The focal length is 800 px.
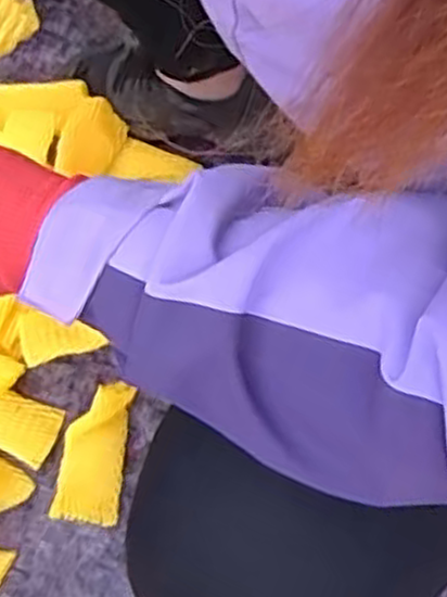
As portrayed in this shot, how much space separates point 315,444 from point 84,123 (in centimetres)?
65.1

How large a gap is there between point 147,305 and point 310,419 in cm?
7.7

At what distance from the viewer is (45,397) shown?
0.865 m

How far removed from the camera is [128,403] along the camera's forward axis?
837mm

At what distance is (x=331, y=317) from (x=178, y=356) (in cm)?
6.4

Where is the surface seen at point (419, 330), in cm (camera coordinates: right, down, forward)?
(6.8, 1.1, 27.2)

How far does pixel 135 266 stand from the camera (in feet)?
1.082

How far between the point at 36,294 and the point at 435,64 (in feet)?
0.841

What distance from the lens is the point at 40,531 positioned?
2.728ft

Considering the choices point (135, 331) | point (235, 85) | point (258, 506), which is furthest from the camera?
point (235, 85)

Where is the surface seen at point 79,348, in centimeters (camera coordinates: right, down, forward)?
(-14.9, 5.3, 84.9)

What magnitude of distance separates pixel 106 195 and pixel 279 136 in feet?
1.786

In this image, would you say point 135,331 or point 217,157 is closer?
point 135,331

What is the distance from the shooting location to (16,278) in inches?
13.85

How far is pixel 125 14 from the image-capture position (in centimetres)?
76.2

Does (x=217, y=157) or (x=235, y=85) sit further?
(x=217, y=157)

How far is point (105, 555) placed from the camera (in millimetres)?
797

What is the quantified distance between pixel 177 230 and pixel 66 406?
57.3 cm

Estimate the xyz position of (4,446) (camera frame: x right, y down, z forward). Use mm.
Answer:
(-218, 149, 824)

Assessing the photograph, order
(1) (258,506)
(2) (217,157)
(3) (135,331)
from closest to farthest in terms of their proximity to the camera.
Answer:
(3) (135,331)
(1) (258,506)
(2) (217,157)

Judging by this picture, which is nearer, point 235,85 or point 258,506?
point 258,506

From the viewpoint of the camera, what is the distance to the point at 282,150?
0.874m

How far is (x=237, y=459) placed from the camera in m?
0.373
